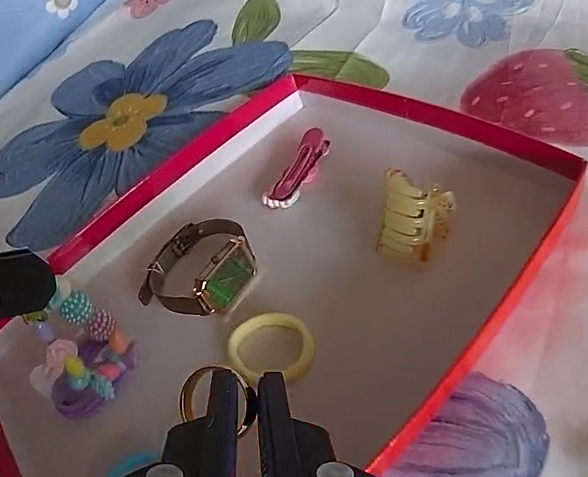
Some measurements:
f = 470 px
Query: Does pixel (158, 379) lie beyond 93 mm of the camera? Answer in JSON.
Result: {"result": true}
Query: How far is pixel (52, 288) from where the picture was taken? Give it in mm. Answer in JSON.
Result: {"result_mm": 141}
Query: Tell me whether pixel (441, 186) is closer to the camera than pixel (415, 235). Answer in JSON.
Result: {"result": false}
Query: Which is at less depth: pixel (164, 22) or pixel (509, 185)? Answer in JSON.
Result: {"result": "pixel (509, 185)"}
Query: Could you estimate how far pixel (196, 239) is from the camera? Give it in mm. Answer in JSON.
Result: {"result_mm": 265}
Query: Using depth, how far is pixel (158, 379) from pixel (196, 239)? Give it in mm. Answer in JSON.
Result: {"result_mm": 88}
